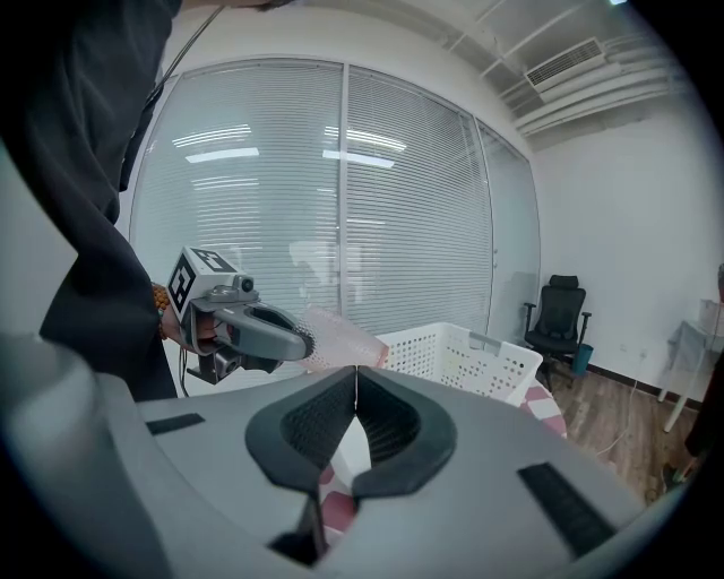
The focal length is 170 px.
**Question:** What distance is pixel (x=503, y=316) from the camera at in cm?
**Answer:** 117.5 centimeters

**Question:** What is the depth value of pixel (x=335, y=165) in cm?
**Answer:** 68.7 centimeters

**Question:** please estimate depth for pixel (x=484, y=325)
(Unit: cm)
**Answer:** 109.3 centimeters

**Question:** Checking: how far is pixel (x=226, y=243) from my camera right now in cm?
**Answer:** 59.7 centimeters

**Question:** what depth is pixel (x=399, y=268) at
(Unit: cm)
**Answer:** 82.7 centimeters

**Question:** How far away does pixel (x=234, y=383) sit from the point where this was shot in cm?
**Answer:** 64.7 centimeters

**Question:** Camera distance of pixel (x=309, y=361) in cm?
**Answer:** 17.1 centimeters

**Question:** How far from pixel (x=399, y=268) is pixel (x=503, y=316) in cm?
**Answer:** 113.8 centimeters

